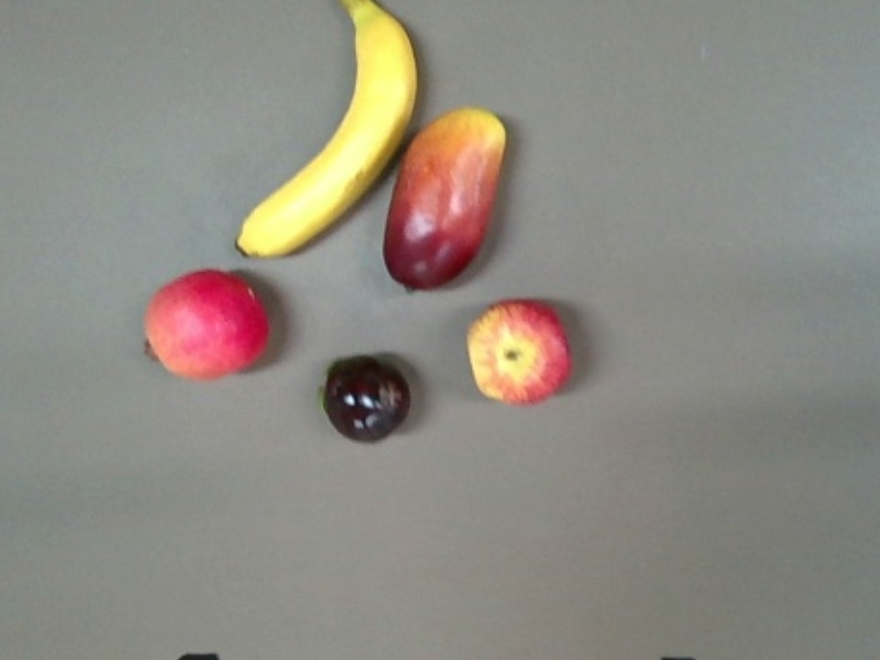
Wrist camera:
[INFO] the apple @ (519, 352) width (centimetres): 6.5
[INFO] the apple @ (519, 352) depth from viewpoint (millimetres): 469
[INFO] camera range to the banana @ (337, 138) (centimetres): 48.1
